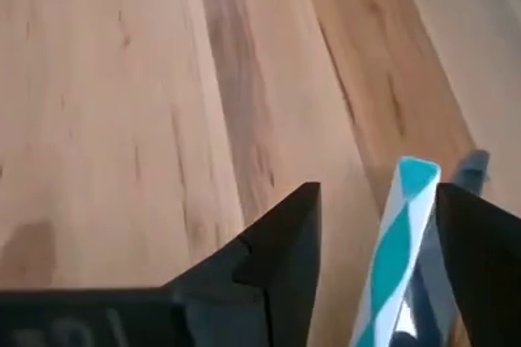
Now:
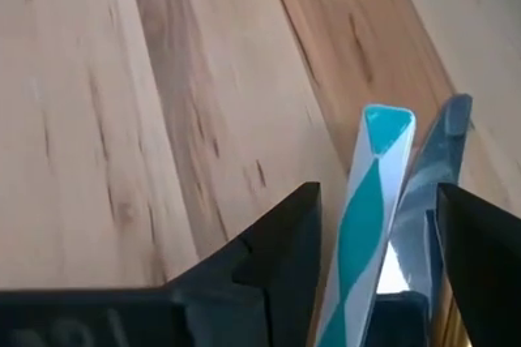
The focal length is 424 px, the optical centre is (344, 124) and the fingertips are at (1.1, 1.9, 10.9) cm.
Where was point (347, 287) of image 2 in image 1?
[376, 309]
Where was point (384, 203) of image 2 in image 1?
[411, 242]
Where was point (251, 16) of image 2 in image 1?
[306, 71]
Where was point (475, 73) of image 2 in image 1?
[494, 132]
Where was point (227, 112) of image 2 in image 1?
[283, 152]
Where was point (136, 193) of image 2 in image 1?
[206, 213]
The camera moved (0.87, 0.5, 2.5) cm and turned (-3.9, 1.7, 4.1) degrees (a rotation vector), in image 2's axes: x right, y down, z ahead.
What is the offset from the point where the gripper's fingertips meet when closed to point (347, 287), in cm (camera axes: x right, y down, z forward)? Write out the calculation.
Same point in image 1: (376, 309)
Lens distortion: small
With the camera's turn undone = (376, 309) rotated by (3.9, -1.7, -4.1) degrees = (374, 273)
Parallax in x = 374 - 347 = 27 px
Pixels from centre = 374 - 344 = 30 px
Depth = (focal length · move right - pixels from centre · move ahead) / parallax = (424 · 0.87 - 30 · 2.5) / 27 = (368.88 - 75) / 27 = 293.88 / 27 = 10.9 cm
Right of the camera = (x - centre x) · depth / focal length = (347 - 344) · 10.9 / 424 = 0.1 cm
Down from the camera = (y - centre y) · depth / focal length = (287 - 124) · 10.9 / 424 = 4.2 cm
Offset = (right, down, depth) - fingertips = (0.1, 4.2, 10.9) - (1.1, 1.9, 10.9) = (-1.0, 2.3, 0.0) cm
Between the fingers? no
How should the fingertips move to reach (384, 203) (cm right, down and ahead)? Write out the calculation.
Same point in image 1: (411, 242)
Lens distortion: small
With the camera's turn undone = (411, 242) rotated by (3.9, -1.7, -4.1) degrees = (404, 207)
Parallax in x = 404 - 384 = 20 px
Pixels from centre = 404 - 344 = 60 px
Depth = (focal length · move right - pixels from centre · move ahead) / parallax = (424 · 0.87 - 60 · 2.5) / 20 = (368.88 - 150) / 20 = 218.88 / 20 = 10.9 cm
Right of the camera = (x - centre x) · depth / focal length = (384 - 344) · 10.9 / 424 = 1.0 cm
Down from the camera = (y - centre y) · depth / focal length = (203 - 124) · 10.9 / 424 = 2.0 cm
Offset = (right, down, depth) - fingertips = (1.0, 2.0, 10.9) - (1.1, 1.9, 10.9) = (-0.1, 0.1, 0.0) cm
Between the fingers? yes
